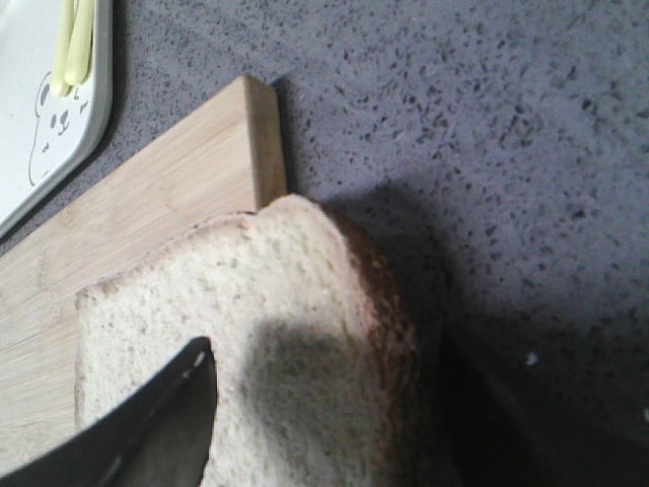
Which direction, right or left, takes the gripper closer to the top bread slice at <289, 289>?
left
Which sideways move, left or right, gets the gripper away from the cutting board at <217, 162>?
right
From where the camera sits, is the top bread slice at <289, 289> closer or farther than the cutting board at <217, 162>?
closer
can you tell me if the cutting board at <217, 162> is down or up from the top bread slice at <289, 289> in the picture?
up
